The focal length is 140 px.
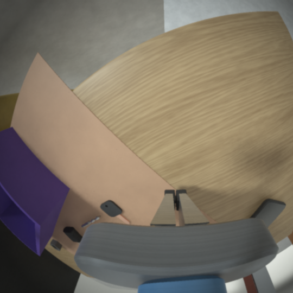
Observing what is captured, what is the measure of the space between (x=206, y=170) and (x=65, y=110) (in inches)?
6.55

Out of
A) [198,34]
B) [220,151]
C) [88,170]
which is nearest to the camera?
[198,34]

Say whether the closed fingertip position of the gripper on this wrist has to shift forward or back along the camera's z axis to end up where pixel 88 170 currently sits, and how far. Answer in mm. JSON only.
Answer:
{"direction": "forward", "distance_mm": 25}

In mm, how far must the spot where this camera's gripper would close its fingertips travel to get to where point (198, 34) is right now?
156

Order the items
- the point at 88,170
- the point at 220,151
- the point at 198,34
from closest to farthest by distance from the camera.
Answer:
the point at 198,34
the point at 220,151
the point at 88,170

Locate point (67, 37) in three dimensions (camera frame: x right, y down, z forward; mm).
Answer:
(-321, -410, 363)

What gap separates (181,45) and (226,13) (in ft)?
3.796

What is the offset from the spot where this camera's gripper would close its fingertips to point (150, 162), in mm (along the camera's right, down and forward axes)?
(-23, -32, 11)

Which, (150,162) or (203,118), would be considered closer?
(203,118)

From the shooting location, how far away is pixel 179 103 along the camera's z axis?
0.117 meters

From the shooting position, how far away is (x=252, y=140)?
0.117m

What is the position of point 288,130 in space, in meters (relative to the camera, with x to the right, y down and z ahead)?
(0.169, -0.021, 0.104)

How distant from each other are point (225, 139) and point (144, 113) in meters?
0.083

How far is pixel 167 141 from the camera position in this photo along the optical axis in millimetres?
131

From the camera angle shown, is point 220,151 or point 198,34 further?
point 220,151

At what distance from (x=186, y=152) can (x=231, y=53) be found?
0.352ft

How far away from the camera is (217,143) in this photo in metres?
0.124

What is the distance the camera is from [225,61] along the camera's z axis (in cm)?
9.6

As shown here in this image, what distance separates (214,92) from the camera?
10.8 centimetres

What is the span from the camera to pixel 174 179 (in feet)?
0.476

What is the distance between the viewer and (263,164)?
0.124 m

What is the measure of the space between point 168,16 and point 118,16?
1.773 feet

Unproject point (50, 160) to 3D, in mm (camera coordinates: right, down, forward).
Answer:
(-132, 19, 160)

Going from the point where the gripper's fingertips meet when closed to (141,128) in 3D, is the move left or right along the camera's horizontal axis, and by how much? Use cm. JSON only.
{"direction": "left", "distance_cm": 3.2}

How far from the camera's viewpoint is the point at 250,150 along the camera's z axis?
0.397 feet

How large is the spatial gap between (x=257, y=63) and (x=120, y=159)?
0.174m
